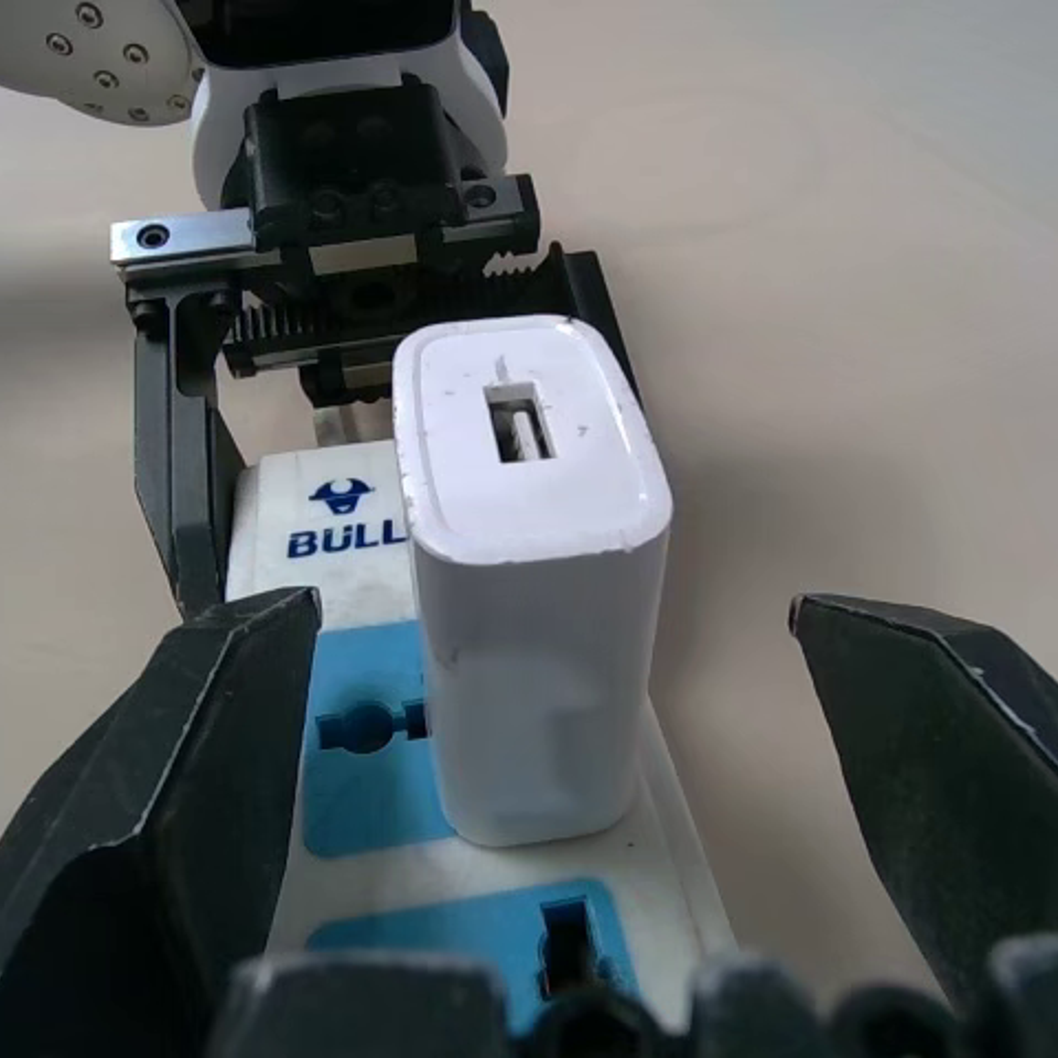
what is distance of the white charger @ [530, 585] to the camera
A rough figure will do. around 3 in
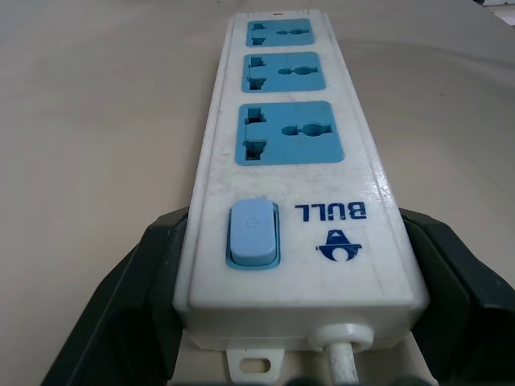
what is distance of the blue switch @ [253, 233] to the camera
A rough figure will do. around 3 in
